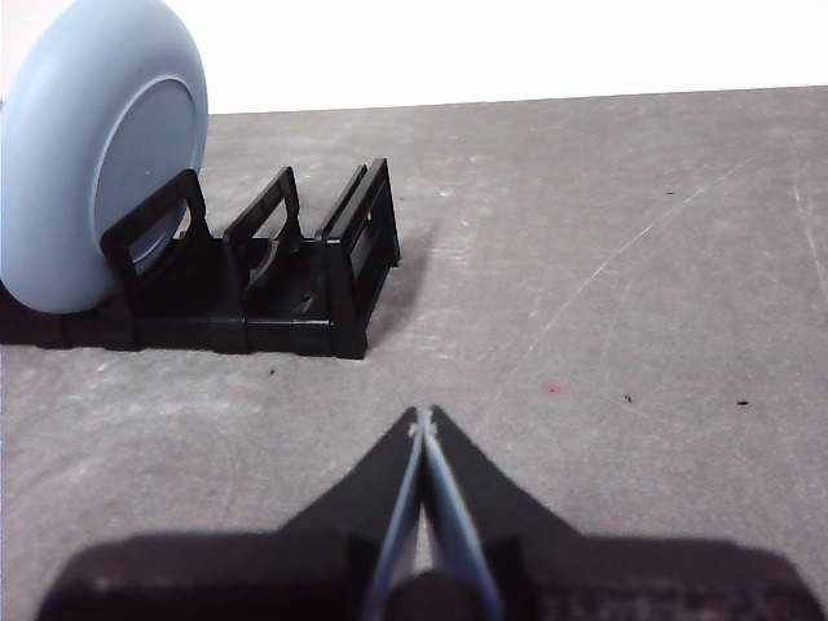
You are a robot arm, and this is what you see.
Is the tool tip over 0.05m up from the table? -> yes
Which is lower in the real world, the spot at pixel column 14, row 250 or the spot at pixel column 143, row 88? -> spot at pixel column 14, row 250
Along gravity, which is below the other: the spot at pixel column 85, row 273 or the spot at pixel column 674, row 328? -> spot at pixel column 674, row 328
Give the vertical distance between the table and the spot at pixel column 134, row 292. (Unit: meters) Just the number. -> 0.034
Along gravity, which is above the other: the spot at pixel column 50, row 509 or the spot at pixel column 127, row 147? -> spot at pixel column 127, row 147
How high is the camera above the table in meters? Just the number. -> 0.214
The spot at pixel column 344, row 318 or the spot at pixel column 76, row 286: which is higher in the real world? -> spot at pixel column 76, row 286
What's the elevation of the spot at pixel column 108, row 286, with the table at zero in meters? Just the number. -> 0.041
